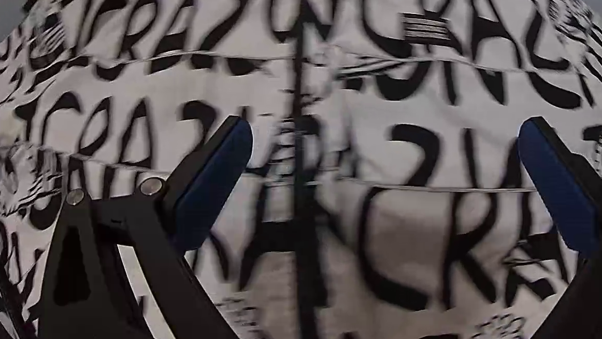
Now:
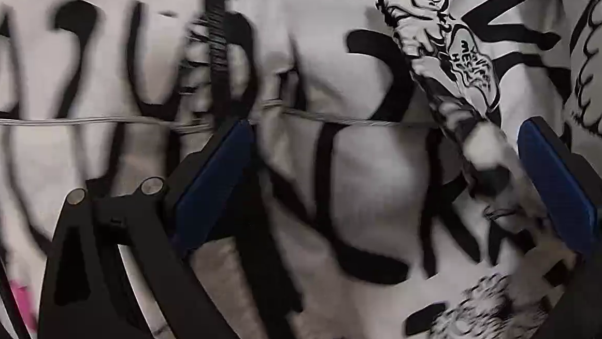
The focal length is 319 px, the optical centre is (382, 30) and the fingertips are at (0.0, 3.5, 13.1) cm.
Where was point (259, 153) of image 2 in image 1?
[316, 201]
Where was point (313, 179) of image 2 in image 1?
[356, 225]
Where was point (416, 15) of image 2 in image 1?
[444, 109]
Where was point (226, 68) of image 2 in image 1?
[303, 148]
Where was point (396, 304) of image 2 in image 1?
[413, 326]
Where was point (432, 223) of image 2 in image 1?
[452, 266]
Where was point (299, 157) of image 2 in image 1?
[347, 209]
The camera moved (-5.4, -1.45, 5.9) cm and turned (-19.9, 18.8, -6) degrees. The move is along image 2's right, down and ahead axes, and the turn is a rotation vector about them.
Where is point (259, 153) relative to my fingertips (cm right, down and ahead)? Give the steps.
In image 1: (316, 201)
Lens distortion: too large to triangulate
Depth by eye ≈ 12.0 cm
Right of the camera ≈ -5.2 cm
Down from the camera ≈ 5.2 cm
From the fingertips = (right, down, depth) − fingertips = (-5.2, 5.2, 12.0) − (0.0, 3.5, 13.1) = (-5.2, 1.7, -1.1) cm
If I closed now, would that point be between the fingertips? no
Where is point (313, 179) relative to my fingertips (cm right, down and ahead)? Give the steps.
In image 1: (356, 225)
Lens distortion: too large to triangulate
Depth by eye ≈ 12.6 cm
Right of the camera ≈ -3.0 cm
Down from the camera ≈ 6.5 cm
From the fingertips = (right, down, depth) − fingertips = (-3.0, 6.5, 12.6) − (0.0, 3.5, 13.1) = (-3.0, 3.0, -0.5) cm
If I closed now, would that point be between the fingertips? no
